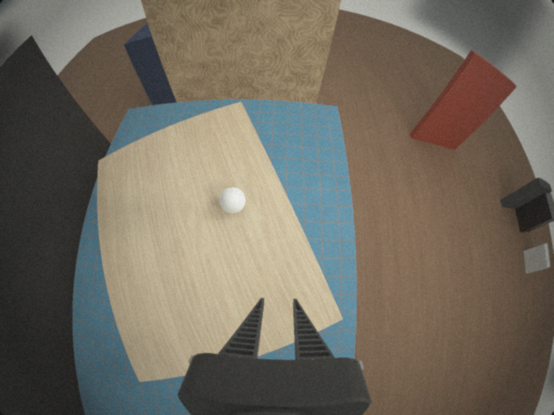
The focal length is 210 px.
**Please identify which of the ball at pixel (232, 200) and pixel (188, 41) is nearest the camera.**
The ball at pixel (232, 200)

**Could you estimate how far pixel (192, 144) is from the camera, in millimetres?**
Approximately 379 mm

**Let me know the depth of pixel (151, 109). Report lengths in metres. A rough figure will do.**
Approximately 0.42 m

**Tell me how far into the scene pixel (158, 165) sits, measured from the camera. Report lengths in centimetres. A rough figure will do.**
Approximately 36 cm

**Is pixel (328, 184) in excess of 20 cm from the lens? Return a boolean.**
True

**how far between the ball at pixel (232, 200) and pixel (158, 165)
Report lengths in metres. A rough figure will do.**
Approximately 0.19 m

